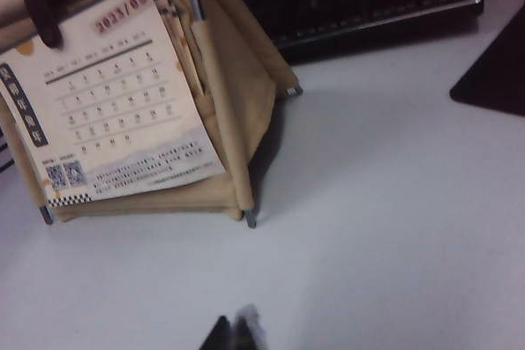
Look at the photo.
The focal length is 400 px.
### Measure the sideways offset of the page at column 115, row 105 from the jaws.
9 cm to the left

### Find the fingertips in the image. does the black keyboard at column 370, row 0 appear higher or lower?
higher

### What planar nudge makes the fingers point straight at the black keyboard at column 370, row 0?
8 cm to the right and 3 cm up

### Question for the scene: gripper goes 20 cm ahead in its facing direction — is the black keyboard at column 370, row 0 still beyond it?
yes

